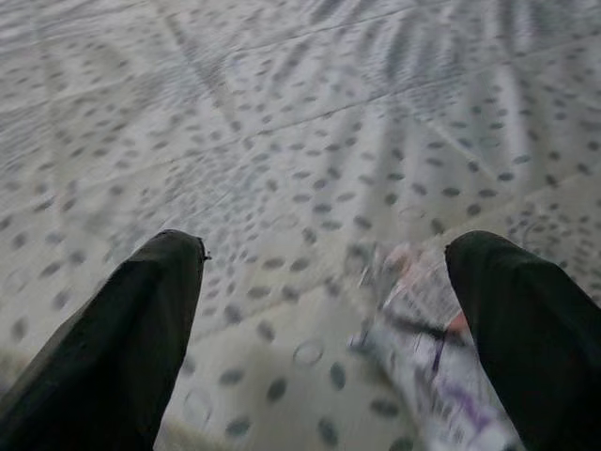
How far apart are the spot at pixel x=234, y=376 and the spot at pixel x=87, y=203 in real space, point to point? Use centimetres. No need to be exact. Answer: 12 cm
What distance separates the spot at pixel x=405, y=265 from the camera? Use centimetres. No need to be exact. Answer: 16 cm
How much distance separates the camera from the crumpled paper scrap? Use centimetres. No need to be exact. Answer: 13 cm
